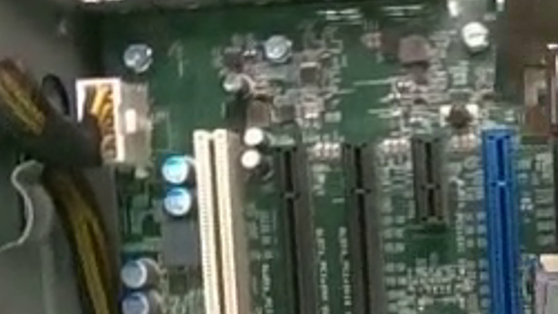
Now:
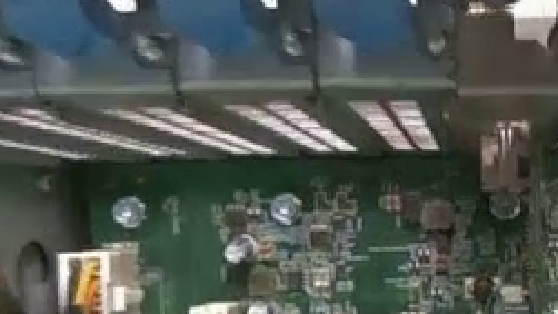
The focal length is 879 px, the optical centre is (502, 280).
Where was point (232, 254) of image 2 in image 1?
[230, 84]
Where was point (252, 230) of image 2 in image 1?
[248, 70]
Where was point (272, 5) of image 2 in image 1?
out of view
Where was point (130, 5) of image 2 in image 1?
out of view
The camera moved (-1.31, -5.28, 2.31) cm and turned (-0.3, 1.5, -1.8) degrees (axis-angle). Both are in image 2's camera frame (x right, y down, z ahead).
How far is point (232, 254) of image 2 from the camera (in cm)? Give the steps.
In image 1: (230, 84)
Lens distortion: small
With the camera's turn undone = (230, 84) rotated by (0.3, -1.5, 1.8) degrees = (211, 69)
Shift in y = 69 - 254 = -185 px
Pixels from centre = 69 - 280 = -211 px
Depth = (focal length * move down - pixels from centre * move ahead) / shift = (879 * (-5.28) - (-211) * 2.31) / (-185) = (-4641.12 - (-487.41)) / (-185) = -4153.71 / (-185) = 22.5 cm
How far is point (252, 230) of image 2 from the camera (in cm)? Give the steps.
In image 1: (248, 70)
Lens distortion: small
With the camera's turn undone = (248, 70) rotated by (0.3, -1.5, 1.8) degrees = (229, 55)
Shift in y = 55 - 230 = -175 px
Pixels from centre = 55 - 280 = -225 px
Depth = (focal length * move down - pixels from centre * move ahead) / shift = (879 * (-5.28) - (-225) * 2.31) / (-175) = (-4641.12 - (-519.75)) / (-175) = -4121.37 / (-175) = 23.6 cm
